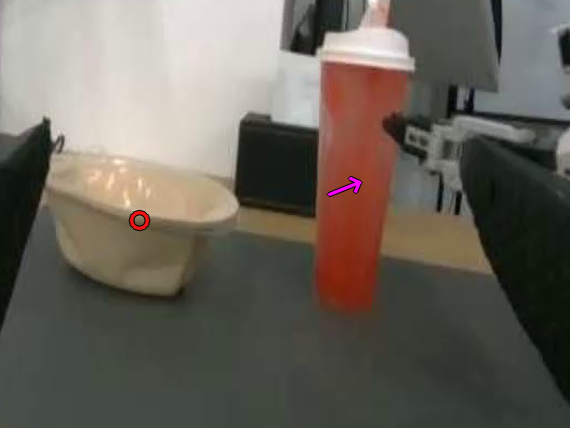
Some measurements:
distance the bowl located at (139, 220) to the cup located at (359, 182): 194 millimetres
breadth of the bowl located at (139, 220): 144 millimetres
